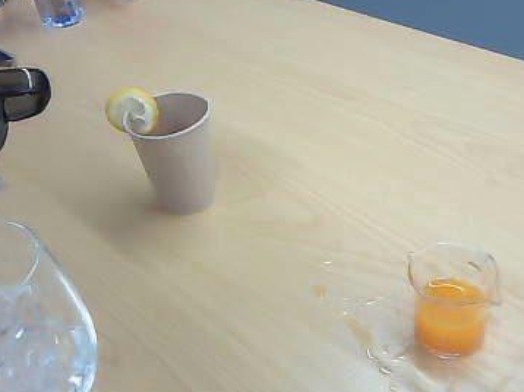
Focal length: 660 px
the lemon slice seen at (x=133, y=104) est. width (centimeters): 4.5
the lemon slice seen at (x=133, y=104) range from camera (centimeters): 58.1
